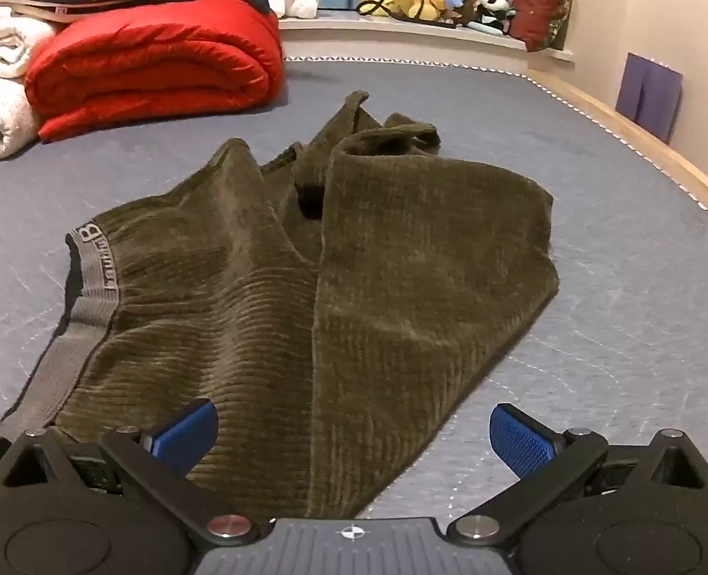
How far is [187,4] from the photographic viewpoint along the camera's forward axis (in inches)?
30.17

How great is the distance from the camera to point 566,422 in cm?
28.8

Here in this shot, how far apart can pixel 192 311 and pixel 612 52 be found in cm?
175.1

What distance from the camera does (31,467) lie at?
69 millimetres

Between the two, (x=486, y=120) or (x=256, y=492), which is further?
(x=486, y=120)

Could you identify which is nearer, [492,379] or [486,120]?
[492,379]

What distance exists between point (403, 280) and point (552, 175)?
48.1 cm

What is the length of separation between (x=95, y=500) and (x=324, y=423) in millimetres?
200

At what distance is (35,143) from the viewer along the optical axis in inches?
32.28

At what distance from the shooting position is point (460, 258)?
15.75 inches

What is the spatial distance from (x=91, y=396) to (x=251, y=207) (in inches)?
8.99

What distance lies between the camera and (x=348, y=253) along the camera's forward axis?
0.38m

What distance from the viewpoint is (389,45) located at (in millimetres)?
1334

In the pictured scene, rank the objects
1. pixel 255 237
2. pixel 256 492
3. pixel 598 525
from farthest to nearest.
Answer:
pixel 255 237 > pixel 256 492 > pixel 598 525

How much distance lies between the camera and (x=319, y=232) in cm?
43.8

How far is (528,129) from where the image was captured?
87.6 cm

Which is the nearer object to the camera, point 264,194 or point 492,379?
point 492,379

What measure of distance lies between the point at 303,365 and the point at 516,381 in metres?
0.17

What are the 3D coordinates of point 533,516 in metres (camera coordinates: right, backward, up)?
(0.030, -0.058, -0.037)

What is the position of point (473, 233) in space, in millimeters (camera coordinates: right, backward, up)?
(120, -414, 56)

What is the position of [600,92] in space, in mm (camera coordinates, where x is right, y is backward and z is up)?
(941, -1308, 771)

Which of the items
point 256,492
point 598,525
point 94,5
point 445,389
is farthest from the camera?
point 94,5

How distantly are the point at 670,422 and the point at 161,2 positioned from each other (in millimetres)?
1191
